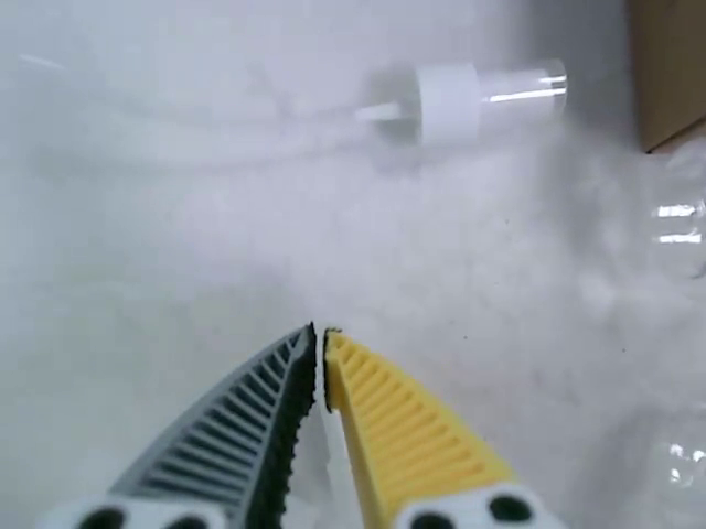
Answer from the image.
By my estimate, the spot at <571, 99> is 15.4 centimetres from the camera.
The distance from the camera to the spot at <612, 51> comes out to 15.3 centimetres.
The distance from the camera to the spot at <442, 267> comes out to 15.4 centimetres.
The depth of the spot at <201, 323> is 16.1 centimetres.
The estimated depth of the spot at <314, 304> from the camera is 15.7 centimetres.
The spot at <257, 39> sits 16.8 centimetres from the camera.
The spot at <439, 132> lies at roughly 15.5 centimetres from the camera.
